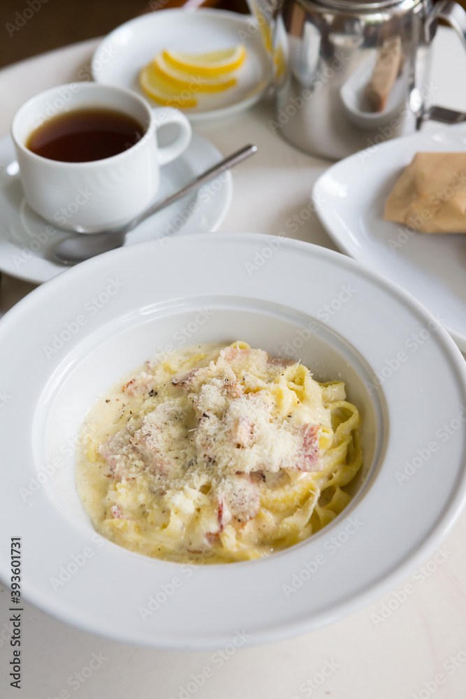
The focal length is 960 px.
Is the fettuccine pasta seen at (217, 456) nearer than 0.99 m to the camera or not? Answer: Yes.
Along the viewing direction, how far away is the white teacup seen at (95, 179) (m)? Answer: Approx. 0.572 m.
